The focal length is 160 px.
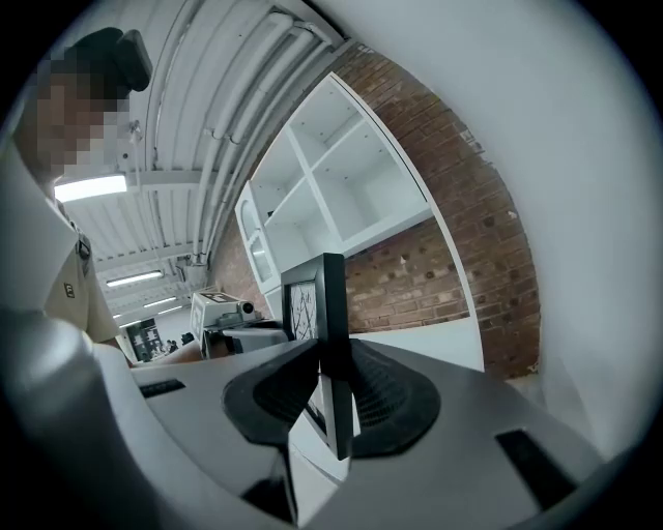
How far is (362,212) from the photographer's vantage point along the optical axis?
0.70 meters

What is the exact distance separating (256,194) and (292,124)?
1.433 feet

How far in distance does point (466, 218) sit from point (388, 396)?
719 mm

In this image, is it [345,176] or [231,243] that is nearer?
[345,176]

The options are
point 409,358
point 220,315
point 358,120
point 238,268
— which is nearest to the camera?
point 409,358

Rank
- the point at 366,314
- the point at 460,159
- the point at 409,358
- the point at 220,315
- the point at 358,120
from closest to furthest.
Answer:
1. the point at 409,358
2. the point at 220,315
3. the point at 460,159
4. the point at 358,120
5. the point at 366,314

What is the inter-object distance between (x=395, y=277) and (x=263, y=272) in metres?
0.75

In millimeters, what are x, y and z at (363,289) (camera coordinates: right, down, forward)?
(162, 144, 871)

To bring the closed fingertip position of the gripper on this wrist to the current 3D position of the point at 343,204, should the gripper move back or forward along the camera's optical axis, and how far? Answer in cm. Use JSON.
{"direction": "forward", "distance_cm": 50.2}

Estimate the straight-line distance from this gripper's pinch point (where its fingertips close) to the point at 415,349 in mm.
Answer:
656

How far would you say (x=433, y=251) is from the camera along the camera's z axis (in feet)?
2.02

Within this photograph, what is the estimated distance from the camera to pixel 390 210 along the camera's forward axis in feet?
2.05

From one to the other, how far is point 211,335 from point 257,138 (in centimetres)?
164.5

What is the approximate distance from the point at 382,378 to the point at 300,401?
5.5cm

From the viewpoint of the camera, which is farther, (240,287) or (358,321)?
(240,287)

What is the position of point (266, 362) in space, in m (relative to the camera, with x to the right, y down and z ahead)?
(-0.034, 0.049, 0.067)

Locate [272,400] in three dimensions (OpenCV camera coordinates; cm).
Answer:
(-2.9, 6.5, 5.7)

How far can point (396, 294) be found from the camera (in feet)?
2.48

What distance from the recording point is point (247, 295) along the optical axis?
1.99m

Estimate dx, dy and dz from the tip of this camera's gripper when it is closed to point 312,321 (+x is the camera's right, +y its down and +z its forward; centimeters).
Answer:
(-1.0, -0.7, 1.3)

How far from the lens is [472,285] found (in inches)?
20.99

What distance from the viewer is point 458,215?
52.6 cm

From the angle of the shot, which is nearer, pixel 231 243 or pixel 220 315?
pixel 220 315

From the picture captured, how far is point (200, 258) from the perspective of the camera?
2.62m

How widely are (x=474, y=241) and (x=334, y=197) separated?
23.51 inches

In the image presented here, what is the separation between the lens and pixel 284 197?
981mm

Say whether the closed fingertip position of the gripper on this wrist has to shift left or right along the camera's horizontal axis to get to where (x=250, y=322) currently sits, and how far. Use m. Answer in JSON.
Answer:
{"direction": "left", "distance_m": 0.123}
